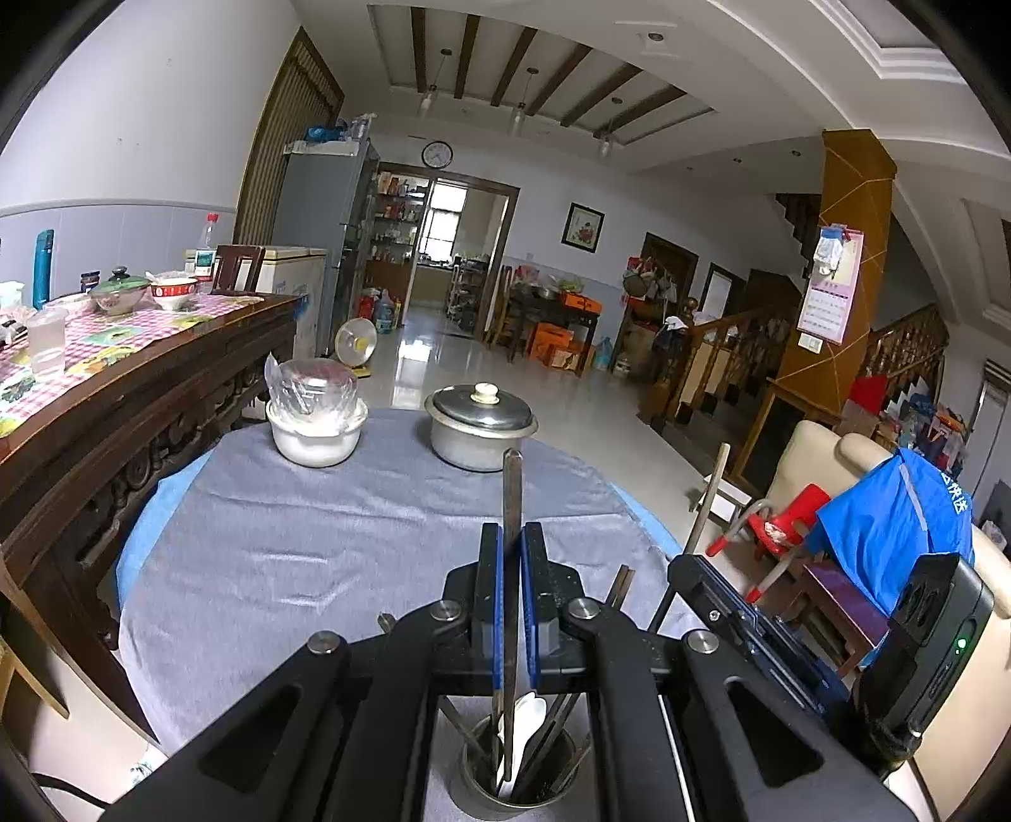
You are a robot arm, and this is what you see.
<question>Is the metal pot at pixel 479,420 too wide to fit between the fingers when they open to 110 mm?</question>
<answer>Yes</answer>
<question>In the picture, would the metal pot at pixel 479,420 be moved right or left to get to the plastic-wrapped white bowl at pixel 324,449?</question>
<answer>Left</answer>
